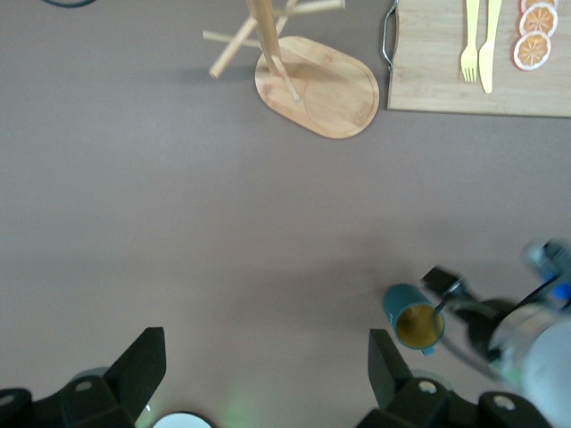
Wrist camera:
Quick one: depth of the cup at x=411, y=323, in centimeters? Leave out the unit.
59.9

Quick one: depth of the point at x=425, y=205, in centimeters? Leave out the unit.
61.7

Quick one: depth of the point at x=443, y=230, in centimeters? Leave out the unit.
62.3

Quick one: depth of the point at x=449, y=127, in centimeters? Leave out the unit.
59.6

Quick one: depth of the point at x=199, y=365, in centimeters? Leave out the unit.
68.2

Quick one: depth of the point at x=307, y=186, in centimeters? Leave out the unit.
62.1

